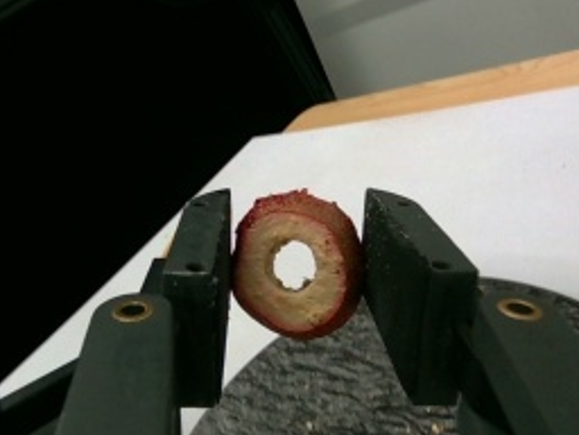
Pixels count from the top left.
Which is nearer to us in this shot, the surface at (356, 161) or the surface at (385, 114)?
A) the surface at (385, 114) B) the surface at (356, 161)
=> B
Am I right that the surface at (521, 184) is closer to the camera than the surface at (376, 168), or not?
A) Yes B) No
=> A
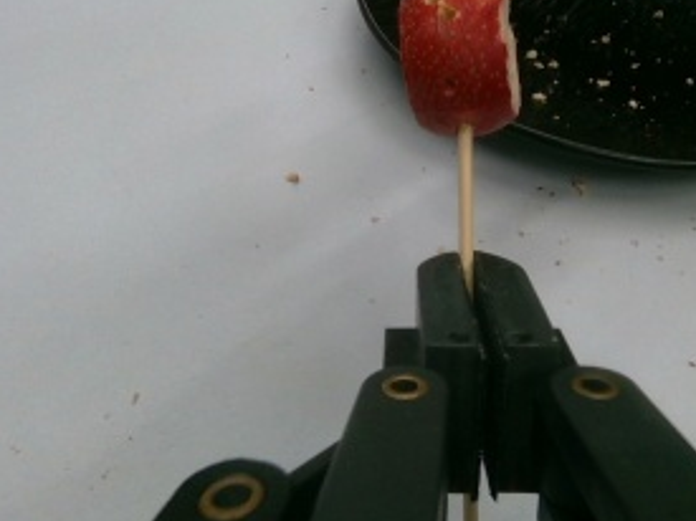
Which is nearer to us in this shot, the surface at (150, 332) or the surface at (345, 6)?
A) the surface at (150, 332) B) the surface at (345, 6)
=> A
Am I right that the surface at (132, 155) is closer to the camera than the surface at (674, 279), or not?
A) No B) Yes
=> A
